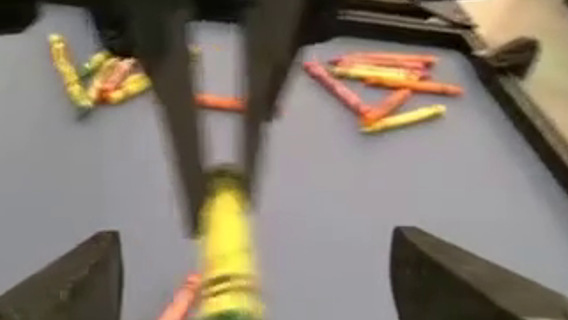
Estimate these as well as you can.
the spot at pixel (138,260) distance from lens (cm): 32
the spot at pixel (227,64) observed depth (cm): 50
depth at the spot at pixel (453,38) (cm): 61
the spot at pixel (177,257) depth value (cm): 33
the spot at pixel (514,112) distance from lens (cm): 54
